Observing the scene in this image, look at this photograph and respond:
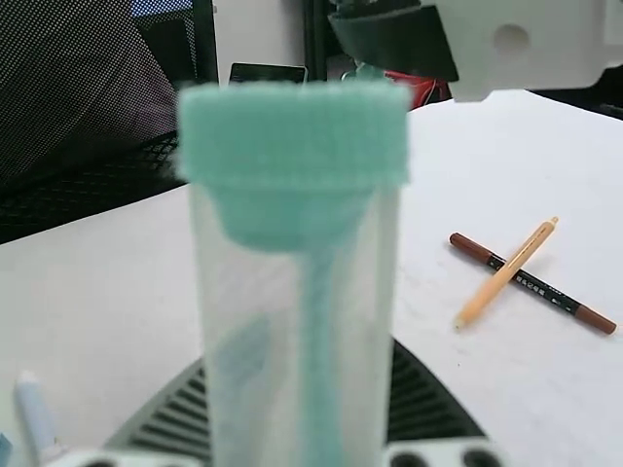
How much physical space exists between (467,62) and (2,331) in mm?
388

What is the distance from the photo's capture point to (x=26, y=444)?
27.0 centimetres

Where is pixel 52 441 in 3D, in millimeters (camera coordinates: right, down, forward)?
(-161, 127, 270)

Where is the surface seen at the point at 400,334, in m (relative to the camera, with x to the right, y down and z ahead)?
(0.065, 0.073, 0.325)

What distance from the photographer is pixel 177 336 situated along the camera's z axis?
0.335 meters

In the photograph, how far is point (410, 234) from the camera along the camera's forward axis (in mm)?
424

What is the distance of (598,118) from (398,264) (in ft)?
1.468

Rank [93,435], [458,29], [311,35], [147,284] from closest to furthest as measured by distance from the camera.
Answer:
[458,29]
[93,435]
[147,284]
[311,35]

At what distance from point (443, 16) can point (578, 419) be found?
0.831 feet

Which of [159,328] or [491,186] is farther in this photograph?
[491,186]

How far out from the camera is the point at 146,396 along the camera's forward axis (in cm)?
29.4

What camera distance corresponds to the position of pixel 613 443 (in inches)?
9.87

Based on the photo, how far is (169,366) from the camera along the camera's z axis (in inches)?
12.30

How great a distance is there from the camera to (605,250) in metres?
0.390

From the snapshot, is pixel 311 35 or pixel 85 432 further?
pixel 311 35

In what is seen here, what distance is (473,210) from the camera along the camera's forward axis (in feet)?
1.484

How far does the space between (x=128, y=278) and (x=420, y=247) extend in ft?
0.871

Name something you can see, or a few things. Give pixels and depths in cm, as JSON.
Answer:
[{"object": "yellow pen", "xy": [503, 277], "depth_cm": 34.8}, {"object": "brown pen", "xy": [534, 284], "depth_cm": 34.9}]
